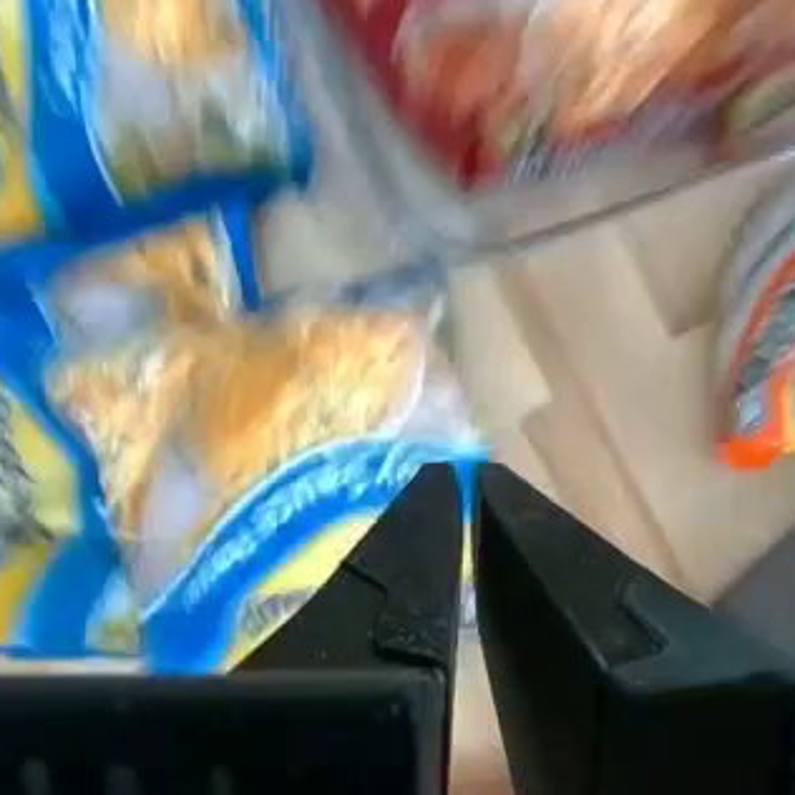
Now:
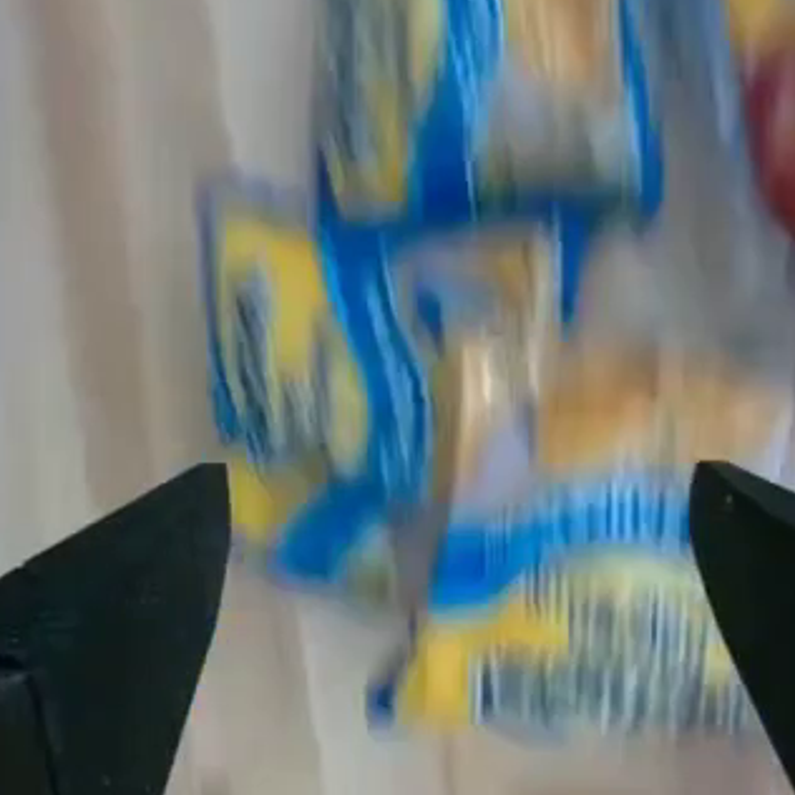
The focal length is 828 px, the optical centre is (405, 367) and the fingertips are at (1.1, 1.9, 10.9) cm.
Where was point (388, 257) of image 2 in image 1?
[39, 290]
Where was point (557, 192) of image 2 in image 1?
[204, 172]
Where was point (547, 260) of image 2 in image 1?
[214, 246]
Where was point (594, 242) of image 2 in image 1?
[261, 214]
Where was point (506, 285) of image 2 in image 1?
[176, 282]
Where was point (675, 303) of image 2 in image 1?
[355, 255]
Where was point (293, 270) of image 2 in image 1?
out of view
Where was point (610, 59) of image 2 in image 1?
[224, 19]
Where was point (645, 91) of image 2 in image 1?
[270, 45]
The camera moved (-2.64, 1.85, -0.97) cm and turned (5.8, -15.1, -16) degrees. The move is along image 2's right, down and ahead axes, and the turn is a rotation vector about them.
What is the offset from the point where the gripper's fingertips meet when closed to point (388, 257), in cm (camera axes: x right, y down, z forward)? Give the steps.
Match in image 1: (39, 290)
Lens distortion: small
With the camera's turn undone = (39, 290) rotated by (-5.8, 15.1, 16) degrees = (298, 315)
Parallax in x = 298 - 388 = -90 px
Pixels from centre = 298 - 405 = -107 px
Depth = (focal length * move right - pixels from centre * move ahead) / parallax = (828 * (-2.64) - (-107) * (-0.97)) / (-90) = (-2185.92 - 103.79) / (-90) = -2289.71 / (-90) = 25.4 cm
Right of the camera = (x - centre x) * depth / focal length = (388 - 405) * 25.4 / 828 = -0.5 cm
Down from the camera = (y - centre y) * depth / focal length = (257 - 367) * 25.4 / 828 = -3.4 cm
Offset = (right, down, depth) - fingertips = (-0.5, -3.4, 25.4) - (1.1, 1.9, 10.9) = (-1.6, -5.3, 14.5) cm
Would closing now pinch that exact spot? no
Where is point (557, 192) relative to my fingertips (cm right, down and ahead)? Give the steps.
Match in image 1: (204, 172)
Lens distortion: small
With the camera's turn undone = (204, 172) rotated by (-5.8, 15.1, 16) degrees = (472, 245)
Parallax in x = 472 - 557 = -85 px
Pixels from centre = 472 - 405 = 67 px
Depth = (focal length * move right - pixels from centre * move ahead) / parallax = (828 * (-2.64) - 67 * (-0.97)) / (-85) = (-2185.92 - (-64.99)) / (-85) = -2120.93 / (-85) = 25.0 cm
Right of the camera = (x - centre x) * depth / focal length = (557 - 405) * 25.0 / 828 = 4.6 cm
Down from the camera = (y - centre y) * depth / focal length = (192 - 367) * 25.0 / 828 = -5.3 cm
Offset = (right, down, depth) - fingertips = (4.6, -5.3, 25.0) - (1.1, 1.9, 10.9) = (3.5, -7.2, 14.1) cm
Would closing now pinch that exact spot? no
